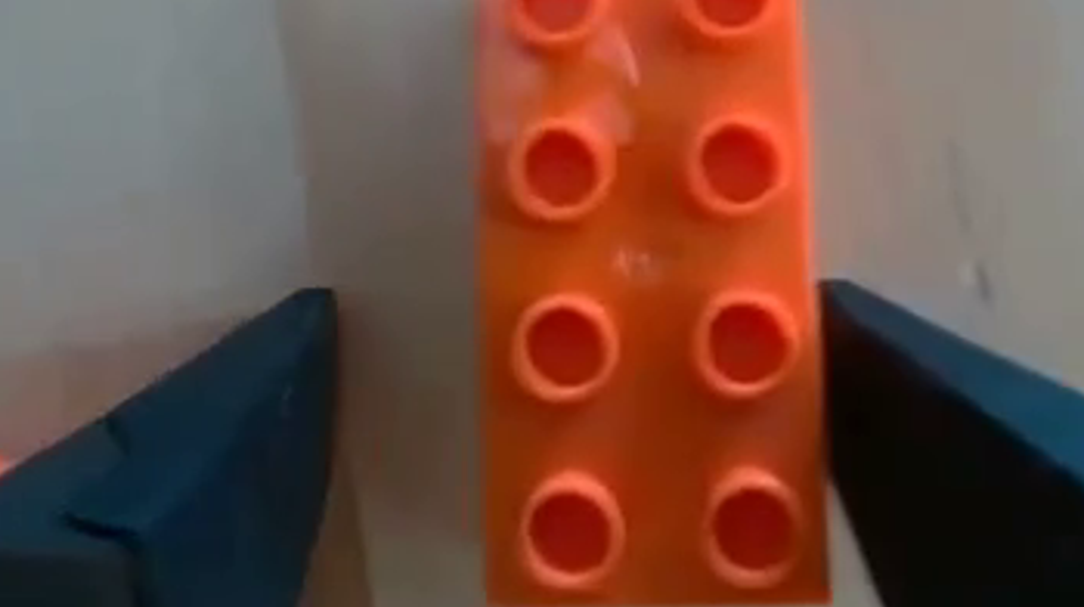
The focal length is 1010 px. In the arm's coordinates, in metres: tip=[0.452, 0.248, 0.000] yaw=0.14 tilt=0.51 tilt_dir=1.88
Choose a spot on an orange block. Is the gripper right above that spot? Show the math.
Orange block: pixel (648, 301)
Where the gripper would land: (581, 326)
Gap right in the image ≈ 0.005 m
Gap up in the image ≈ 0.002 m
Image right, in the arm's axes = (cos(yaw), sin(yaw)) = (cos(0.14), sin(0.14)) = (0.990, 0.140)
Image up, in the arm's axes = (-sin(yaw), cos(yaw)) = (-0.140, 0.990)
Move = gap right × image right + gap up × image up = 0.005 × (0.990, 0.140) + 0.002 × (-0.140, 0.990) = (0.005, 0.003) m
Target = tip + move = (0.452, 0.248) + (0.005, 0.003) = (0.457, 0.251) m
Distance to move = √(0.005² + 0.003²) = 0.006 m
Lined up (within 0.02 m)? 0.006 < 0.02, so yes
